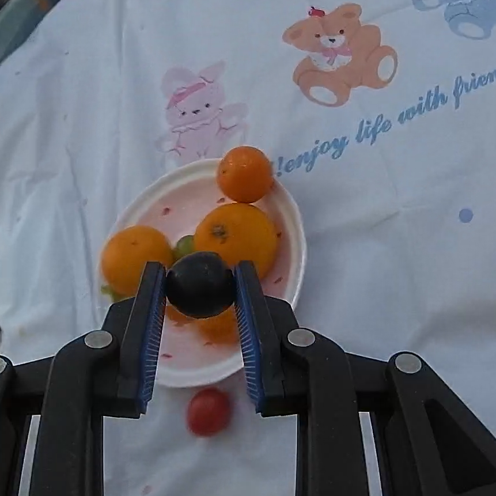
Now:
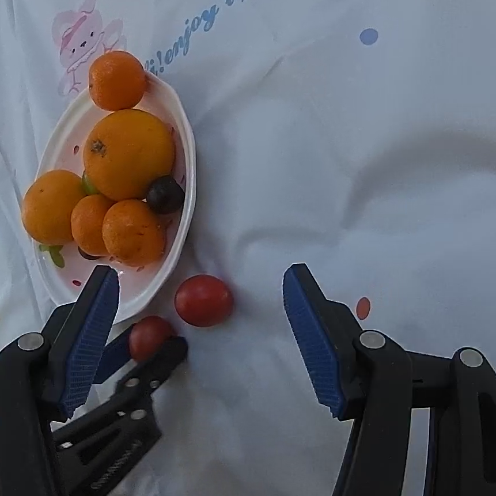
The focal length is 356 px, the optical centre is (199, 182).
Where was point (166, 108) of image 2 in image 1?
[281, 214]
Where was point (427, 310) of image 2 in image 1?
hidden
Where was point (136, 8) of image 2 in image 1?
[264, 103]
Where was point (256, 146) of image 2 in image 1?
[356, 275]
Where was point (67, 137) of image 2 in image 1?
[161, 196]
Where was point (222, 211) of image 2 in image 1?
[311, 319]
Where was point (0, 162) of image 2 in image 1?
[70, 185]
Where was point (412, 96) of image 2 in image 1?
[483, 272]
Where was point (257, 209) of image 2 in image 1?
[342, 326]
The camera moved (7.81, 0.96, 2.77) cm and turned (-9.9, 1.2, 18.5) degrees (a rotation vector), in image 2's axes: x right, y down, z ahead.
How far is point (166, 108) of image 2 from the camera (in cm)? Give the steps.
Same point in image 1: (281, 214)
Lens distortion: small
Corrected for the turn = (281, 214) rotated by (9.9, -1.2, -18.5) degrees = (270, 127)
Shift in x = 270 - 166 = 104 px
Pixels from centre = 270 - 199 = 71 px
Depth = (focal length · move right - pixels from centre · move ahead) / shift = (356 · 7.81 - 71 · 2.77) / 104 = (2780.36 - 196.67) / 104 = 2583.69 / 104 = 24.8 cm
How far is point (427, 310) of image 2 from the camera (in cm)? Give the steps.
Same point in image 1: hidden, so can't triangulate
Estimated depth ≈ 12.5 cm
